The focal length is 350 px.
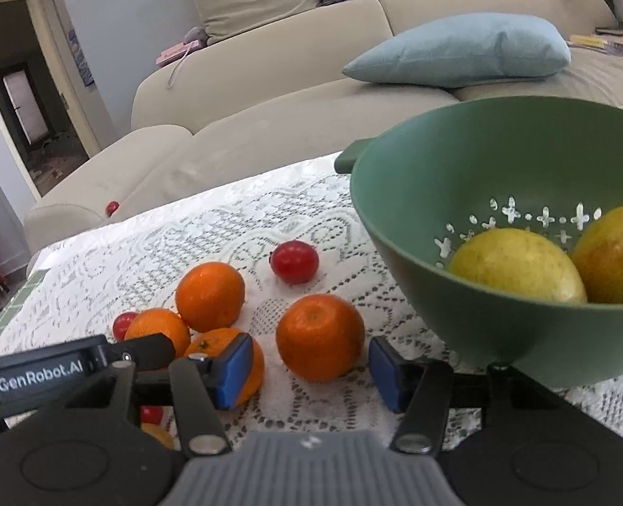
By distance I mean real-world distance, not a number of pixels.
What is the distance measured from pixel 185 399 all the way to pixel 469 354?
10.0cm

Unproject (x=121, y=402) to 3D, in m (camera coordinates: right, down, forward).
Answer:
(-0.043, 0.033, 0.065)

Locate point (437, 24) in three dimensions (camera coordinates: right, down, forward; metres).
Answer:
(0.262, -0.477, 0.585)

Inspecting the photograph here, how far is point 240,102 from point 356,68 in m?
0.572

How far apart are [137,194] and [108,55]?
3.582 feet

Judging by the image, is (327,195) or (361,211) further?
(327,195)

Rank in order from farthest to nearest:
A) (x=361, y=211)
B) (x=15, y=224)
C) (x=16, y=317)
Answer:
(x=15, y=224) > (x=16, y=317) > (x=361, y=211)

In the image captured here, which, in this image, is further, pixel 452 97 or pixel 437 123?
pixel 452 97

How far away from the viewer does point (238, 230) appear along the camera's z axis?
34.8 centimetres

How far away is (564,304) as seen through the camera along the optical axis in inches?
2.73

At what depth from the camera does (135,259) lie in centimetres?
37.8

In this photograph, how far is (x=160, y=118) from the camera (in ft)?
3.748

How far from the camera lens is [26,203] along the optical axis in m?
1.703

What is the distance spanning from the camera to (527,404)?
0.069 meters

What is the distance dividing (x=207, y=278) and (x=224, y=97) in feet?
3.465

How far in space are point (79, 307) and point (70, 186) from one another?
570mm

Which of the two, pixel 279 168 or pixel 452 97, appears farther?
pixel 452 97

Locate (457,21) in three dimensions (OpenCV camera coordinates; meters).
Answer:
(0.293, -0.469, 0.552)

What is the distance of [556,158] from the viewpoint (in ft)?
0.640

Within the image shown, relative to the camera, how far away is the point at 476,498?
40 millimetres

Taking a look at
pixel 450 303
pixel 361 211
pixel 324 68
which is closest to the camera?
pixel 450 303

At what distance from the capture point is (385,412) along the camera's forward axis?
0.484 ft

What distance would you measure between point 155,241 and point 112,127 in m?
2.597
